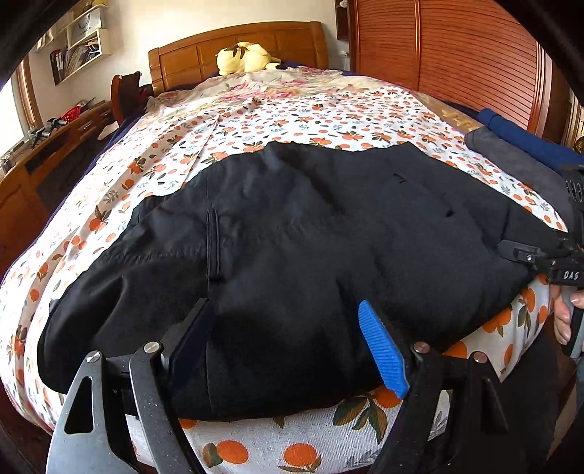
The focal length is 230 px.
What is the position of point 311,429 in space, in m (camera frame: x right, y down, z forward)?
(0.015, 0.112, 0.102)

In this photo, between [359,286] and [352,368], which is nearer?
[352,368]

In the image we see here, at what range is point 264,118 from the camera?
540mm

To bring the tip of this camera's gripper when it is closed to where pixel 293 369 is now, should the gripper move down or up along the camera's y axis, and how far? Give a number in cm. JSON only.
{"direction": "down", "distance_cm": 2.8}

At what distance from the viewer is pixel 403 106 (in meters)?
0.57

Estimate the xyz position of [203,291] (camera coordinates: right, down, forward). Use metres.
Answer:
(-0.054, 0.030, 0.137)

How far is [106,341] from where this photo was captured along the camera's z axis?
0.10 metres

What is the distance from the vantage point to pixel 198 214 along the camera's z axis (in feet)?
0.67

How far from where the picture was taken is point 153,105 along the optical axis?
1016 millimetres

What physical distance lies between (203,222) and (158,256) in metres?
0.05

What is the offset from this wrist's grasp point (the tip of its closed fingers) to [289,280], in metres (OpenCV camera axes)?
(0.002, -0.013, 0.006)

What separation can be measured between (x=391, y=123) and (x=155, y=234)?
563 millimetres

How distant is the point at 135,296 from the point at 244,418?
0.344 ft

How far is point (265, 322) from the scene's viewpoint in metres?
0.12

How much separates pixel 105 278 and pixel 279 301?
141 mm

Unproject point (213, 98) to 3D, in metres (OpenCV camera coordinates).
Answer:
(-0.365, -0.732, 0.908)

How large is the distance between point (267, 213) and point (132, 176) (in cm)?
36.1

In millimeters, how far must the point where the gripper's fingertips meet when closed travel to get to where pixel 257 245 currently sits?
52

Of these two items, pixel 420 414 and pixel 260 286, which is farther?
pixel 260 286

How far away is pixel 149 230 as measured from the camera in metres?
0.19

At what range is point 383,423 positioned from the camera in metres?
0.10

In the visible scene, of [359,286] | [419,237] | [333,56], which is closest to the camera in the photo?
[359,286]

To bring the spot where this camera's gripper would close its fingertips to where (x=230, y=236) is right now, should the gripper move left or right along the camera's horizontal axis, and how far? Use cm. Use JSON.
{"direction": "left", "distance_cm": 4.4}

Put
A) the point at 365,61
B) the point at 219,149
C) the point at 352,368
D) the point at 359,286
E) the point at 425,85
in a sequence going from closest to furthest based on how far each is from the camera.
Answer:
the point at 352,368 < the point at 359,286 < the point at 219,149 < the point at 425,85 < the point at 365,61

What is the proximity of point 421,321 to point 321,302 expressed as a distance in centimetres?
6.3

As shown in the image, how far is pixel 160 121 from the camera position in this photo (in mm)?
736

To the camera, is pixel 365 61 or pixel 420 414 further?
pixel 365 61
